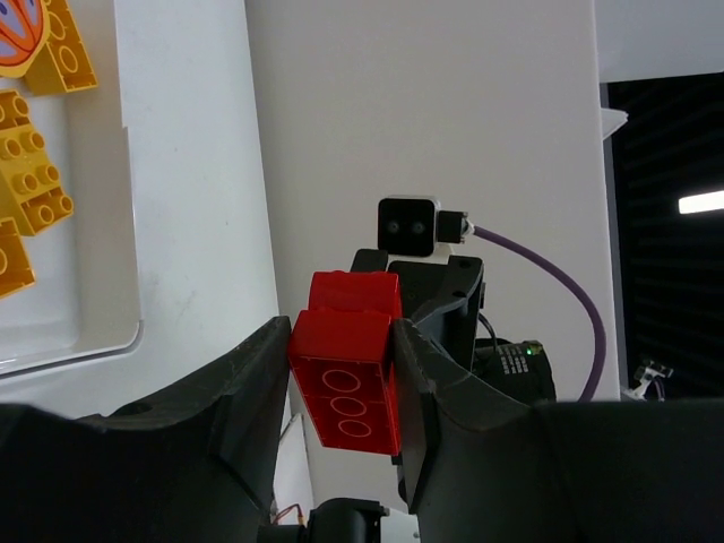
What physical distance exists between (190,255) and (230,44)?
13.18 inches

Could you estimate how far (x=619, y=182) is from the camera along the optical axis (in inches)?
141.31

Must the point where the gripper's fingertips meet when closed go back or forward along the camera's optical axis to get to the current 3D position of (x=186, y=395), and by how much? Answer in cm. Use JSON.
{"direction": "back", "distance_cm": 6.7}

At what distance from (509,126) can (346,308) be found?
64.7 centimetres

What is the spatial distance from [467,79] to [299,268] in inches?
16.03

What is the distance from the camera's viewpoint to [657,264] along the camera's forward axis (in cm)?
328.8

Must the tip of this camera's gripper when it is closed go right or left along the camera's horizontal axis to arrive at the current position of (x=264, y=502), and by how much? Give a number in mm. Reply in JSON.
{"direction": "left", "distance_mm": 18}

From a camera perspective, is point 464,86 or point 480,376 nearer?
point 480,376

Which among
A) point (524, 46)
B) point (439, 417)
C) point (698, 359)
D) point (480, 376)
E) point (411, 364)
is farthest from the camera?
point (698, 359)

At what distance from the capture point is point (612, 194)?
11.921 feet

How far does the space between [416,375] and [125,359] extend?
0.278 meters

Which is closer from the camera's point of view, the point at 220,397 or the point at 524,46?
the point at 220,397

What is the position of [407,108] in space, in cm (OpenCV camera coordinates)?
(7.0, -27.3, 70.9)

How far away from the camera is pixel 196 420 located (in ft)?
0.216

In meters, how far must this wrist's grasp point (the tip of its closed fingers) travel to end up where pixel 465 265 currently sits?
0.142

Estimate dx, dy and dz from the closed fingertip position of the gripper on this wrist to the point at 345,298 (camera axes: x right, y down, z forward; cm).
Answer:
(-0.1, -0.9, 0.7)

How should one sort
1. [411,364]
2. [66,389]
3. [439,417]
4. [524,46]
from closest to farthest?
[439,417] < [411,364] < [66,389] < [524,46]

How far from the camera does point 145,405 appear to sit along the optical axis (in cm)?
7.7

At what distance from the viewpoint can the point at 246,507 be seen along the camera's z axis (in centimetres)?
8.7

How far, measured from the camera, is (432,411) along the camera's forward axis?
0.075 m

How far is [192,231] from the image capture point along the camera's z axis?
1.408ft

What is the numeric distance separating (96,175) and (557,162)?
2.141 ft

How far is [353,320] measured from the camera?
0.475ft

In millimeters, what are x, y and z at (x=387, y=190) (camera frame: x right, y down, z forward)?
(38, -142, 721)

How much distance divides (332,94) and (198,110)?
0.304 metres

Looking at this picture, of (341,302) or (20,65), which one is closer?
(341,302)

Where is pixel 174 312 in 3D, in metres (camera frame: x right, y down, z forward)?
(-0.164, 0.030, 0.381)
